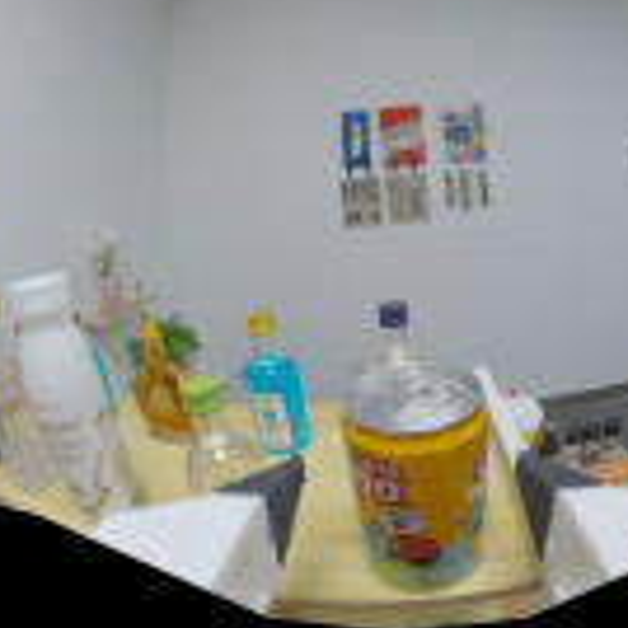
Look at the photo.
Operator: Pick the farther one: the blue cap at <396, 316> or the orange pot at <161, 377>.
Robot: orange pot
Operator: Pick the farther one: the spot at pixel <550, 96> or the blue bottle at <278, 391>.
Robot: spot at pixel <550, 96>
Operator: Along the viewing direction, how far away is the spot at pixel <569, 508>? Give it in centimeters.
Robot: 7.6
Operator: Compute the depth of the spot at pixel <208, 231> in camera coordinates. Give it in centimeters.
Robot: 206.7
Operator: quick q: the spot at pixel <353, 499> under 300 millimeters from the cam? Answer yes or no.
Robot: Yes.
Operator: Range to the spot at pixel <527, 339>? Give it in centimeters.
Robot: 191.2
